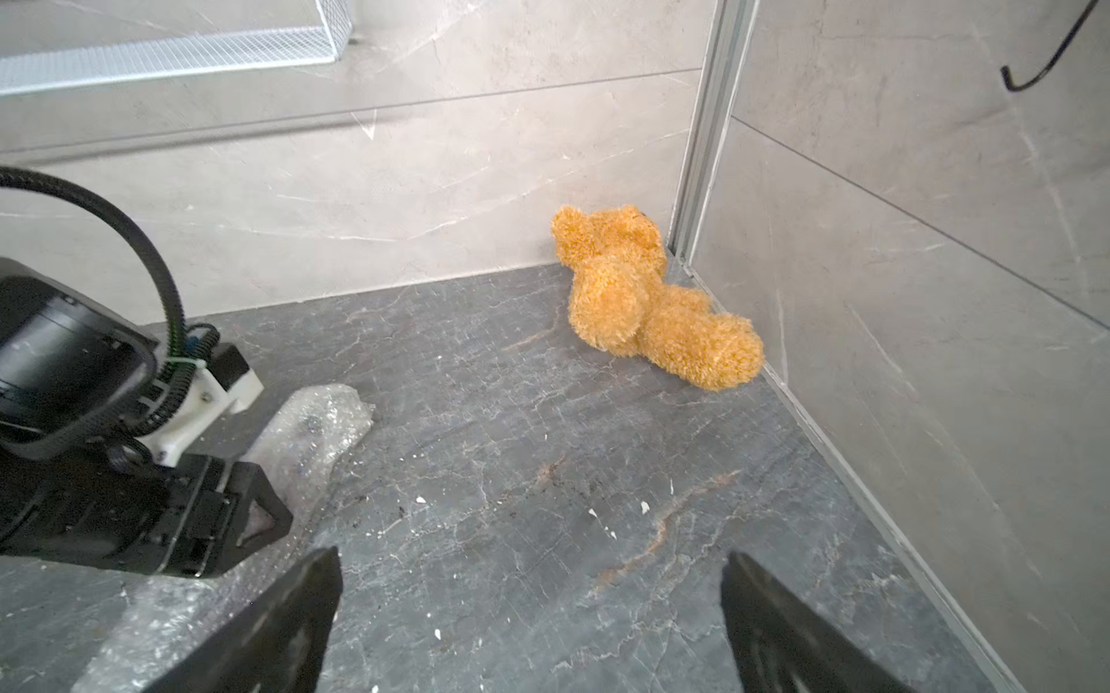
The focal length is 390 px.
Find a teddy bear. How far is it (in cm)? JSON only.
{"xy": [633, 316], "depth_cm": 32.3}
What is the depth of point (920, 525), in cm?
35.5
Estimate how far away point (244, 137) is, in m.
0.464
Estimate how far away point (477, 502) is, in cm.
36.2
